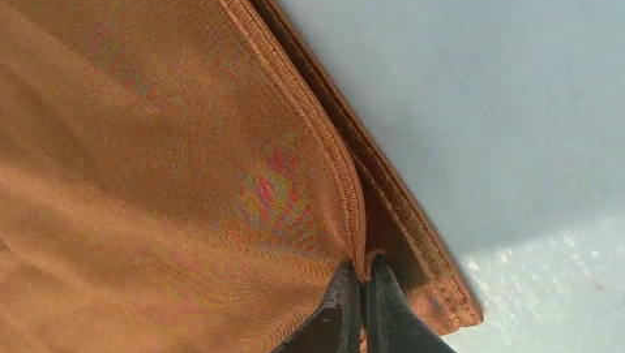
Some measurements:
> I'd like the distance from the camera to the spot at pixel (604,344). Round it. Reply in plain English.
Around 5 inches.
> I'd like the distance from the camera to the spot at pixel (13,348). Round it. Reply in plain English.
Around 10 inches.
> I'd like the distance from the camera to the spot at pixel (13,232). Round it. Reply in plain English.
Around 8 inches.
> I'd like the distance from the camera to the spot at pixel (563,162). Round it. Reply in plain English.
Around 4 inches.
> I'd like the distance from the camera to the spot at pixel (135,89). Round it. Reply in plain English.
Around 6 inches.
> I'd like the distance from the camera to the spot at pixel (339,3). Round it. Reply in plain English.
Around 5 inches.
